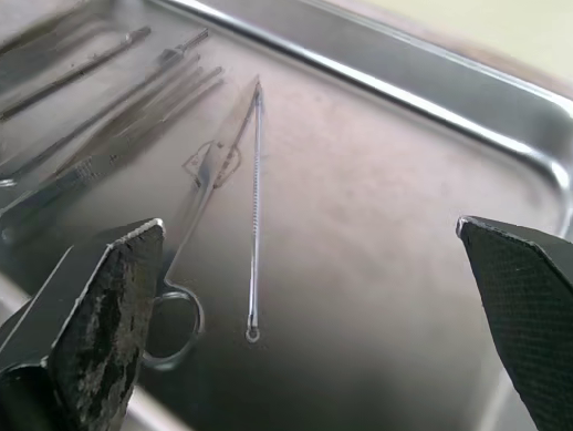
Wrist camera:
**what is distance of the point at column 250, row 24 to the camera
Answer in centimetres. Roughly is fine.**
22

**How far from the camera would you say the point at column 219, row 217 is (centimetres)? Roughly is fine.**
17

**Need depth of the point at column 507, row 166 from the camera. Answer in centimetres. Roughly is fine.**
18

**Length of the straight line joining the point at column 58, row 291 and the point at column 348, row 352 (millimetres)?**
99

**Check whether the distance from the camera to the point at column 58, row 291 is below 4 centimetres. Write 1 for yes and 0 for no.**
0

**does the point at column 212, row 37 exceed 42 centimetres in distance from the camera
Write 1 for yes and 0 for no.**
0

